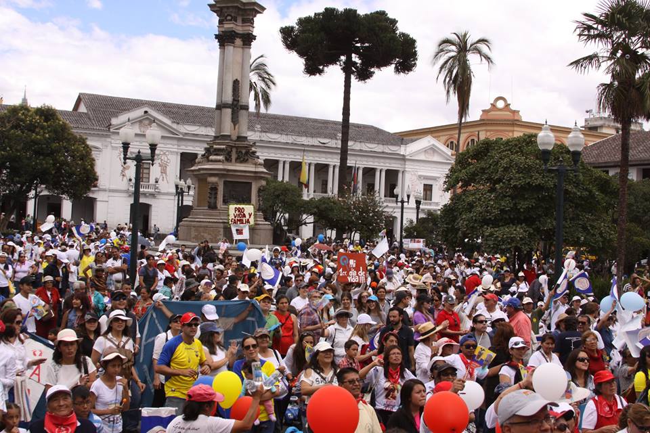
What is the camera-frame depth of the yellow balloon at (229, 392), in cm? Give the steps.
Edges: (227, 370), (227, 408)
True span across the view ≈ 26.4 cm
Span in the image = 408 - 370 = 38 px
Focal length ≈ 840 px
Distance from the camera = focal length × true span / span in the image = 840 × 26.4 / 38 = 583.6 cm
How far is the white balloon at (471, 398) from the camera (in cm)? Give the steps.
Edges: (465, 382), (480, 406)
True span across the view ≈ 21.7 cm
Span in the image = √((480 - 465)² + (406 - 382)²) = 28 px
Distance from the camera = focal length × true span / span in the image = 840 × 21.7 / 28 = 651.0 cm
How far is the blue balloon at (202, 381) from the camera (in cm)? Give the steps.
Edges: (193, 383), (212, 384)
True span across the view ≈ 13.7 cm
Span in the image = √((212 - 193)² + (384 - 383)²) = 19 px
Distance from the camera = focal length × true span / span in the image = 840 × 13.7 / 19 = 605.7 cm
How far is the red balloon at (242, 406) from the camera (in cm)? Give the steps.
Edges: (248, 395), (235, 419)
True span across the view ≈ 19.0 cm
Span in the image = √((248 - 235)² + (419 - 395)²) = 27 px
Distance from the camera = focal length × true span / span in the image = 840 × 19.0 / 27 = 591.1 cm
